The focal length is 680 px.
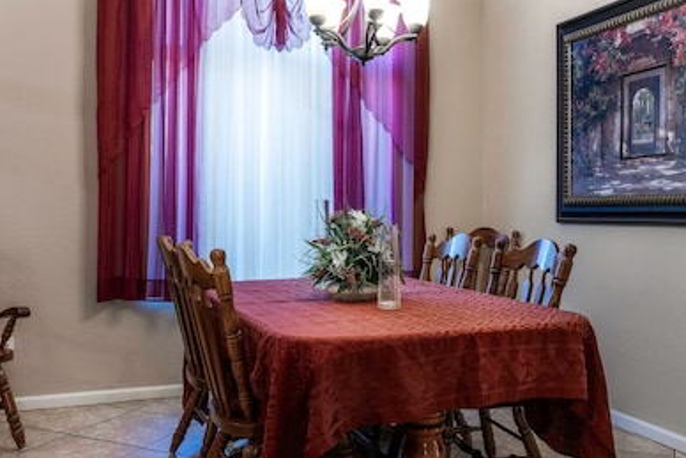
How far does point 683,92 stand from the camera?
9.73 ft

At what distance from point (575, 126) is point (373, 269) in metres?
1.77

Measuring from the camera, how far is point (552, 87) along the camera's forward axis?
3.88m

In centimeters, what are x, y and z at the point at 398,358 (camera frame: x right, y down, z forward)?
(16, 36, 190)

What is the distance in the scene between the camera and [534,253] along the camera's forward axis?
9.08 feet

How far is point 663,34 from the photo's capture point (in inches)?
121

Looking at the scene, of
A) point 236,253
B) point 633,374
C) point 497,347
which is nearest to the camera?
point 497,347

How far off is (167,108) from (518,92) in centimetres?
212

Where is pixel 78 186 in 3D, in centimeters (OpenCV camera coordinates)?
(-144, -23, 376)

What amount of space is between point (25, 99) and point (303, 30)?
158 centimetres

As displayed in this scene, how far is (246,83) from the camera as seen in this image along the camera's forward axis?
400 centimetres

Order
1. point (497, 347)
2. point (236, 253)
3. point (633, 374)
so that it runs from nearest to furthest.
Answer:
point (497, 347) < point (633, 374) < point (236, 253)

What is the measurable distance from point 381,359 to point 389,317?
0.34 m

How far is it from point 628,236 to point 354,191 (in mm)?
1606

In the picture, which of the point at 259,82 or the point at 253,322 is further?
the point at 259,82

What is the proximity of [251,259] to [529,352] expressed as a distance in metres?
2.28

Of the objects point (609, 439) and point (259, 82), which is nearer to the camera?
point (609, 439)

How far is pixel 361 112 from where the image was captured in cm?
419

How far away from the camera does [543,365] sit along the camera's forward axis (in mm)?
2046

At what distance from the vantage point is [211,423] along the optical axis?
258 centimetres

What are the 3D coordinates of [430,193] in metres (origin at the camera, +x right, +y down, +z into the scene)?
(0.58, -0.23, 4.46)

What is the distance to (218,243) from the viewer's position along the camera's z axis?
3.97 metres

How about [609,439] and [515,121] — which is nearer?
[609,439]
